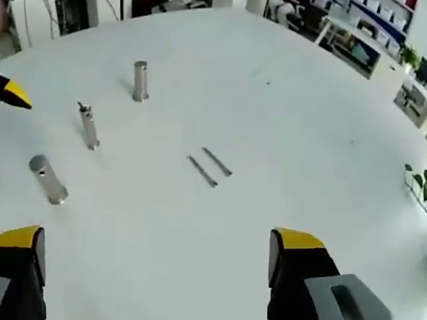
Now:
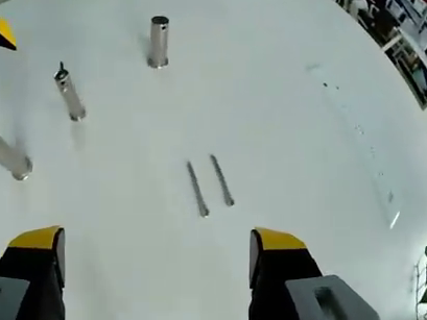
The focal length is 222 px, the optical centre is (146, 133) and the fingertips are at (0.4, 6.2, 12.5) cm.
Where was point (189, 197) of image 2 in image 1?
[199, 177]
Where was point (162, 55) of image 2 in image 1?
[144, 91]
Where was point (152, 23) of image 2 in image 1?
[135, 67]
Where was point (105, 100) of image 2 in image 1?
[111, 132]
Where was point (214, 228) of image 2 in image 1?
[224, 193]
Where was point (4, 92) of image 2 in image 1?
[16, 142]
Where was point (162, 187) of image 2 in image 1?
[177, 176]
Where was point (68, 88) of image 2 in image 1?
[91, 119]
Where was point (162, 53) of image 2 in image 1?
[144, 89]
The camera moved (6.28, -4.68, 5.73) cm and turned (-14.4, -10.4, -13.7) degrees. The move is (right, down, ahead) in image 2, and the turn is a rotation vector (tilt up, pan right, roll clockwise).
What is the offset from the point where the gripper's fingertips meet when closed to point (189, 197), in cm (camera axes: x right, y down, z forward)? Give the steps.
Same point in image 1: (199, 177)
Lens distortion: small
Corrected for the turn = (199, 177) rotated by (14.4, 10.4, 13.7) degrees = (236, 138)
Disparity in y = 138 − 197 = -59 px
Pixels from centre = 138 − 133 = 5 px
Depth = (focal length × move down − pixels from centre × move ahead) ÷ disparity = (222 × (-4.68) − 5 × 5.73) ÷ (-59) = (-1038.96 − 28.65) ÷ (-59) = -1067.61 ÷ (-59) = 18.1 cm
Right of the camera ≈ 3.7 cm
Down from the camera ≈ 5.4 cm
Offset = (right, down, depth) − fingertips = (3.7, 5.4, 18.1) − (0.4, 6.2, 12.5) = (3.3, -0.8, 5.6) cm
Is that point where the fingertips would close? no
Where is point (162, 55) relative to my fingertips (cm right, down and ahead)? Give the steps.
Same point in image 1: (144, 91)
Lens distortion: small
Corrected for the turn = (144, 91) rotated by (14.4, 10.4, 13.7) degrees = (204, 34)
Disparity in x = 204 − 162 = 42 px
Pixels from centre = 204 − 146 = 58 px
Depth = (focal length × move right − pixels from centre × move ahead) ÷ disparity = (222 × 6.28 − 58 × 5.73) ÷ 42 = (1394.16 − 332.34) ÷ 42 = 1061.82 ÷ 42 = 25.3 cm
Right of the camera ≈ 1.9 cm
Down from the camera ≈ -9.3 cm
Offset = (right, down, depth) − fingertips = (1.9, -9.3, 25.3) − (0.4, 6.2, 12.5) = (1.5, -15.5, 12.8) cm
Is that point where the fingertips would close? no
